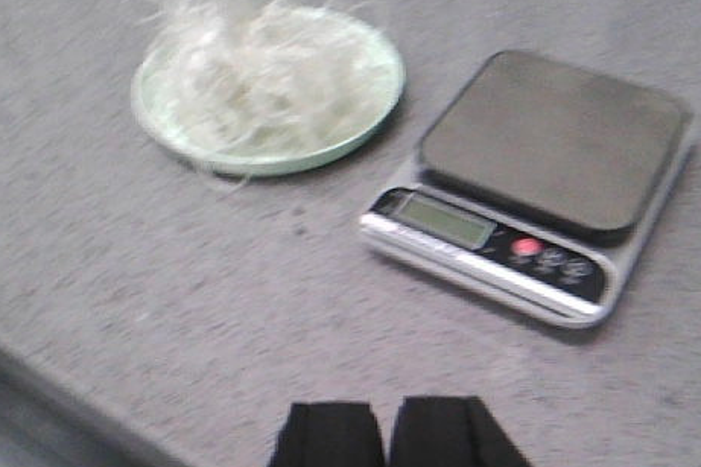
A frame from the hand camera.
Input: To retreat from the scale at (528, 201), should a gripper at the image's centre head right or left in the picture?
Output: left
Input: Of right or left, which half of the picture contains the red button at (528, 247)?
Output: right
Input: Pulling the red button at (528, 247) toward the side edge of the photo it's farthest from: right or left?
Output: left
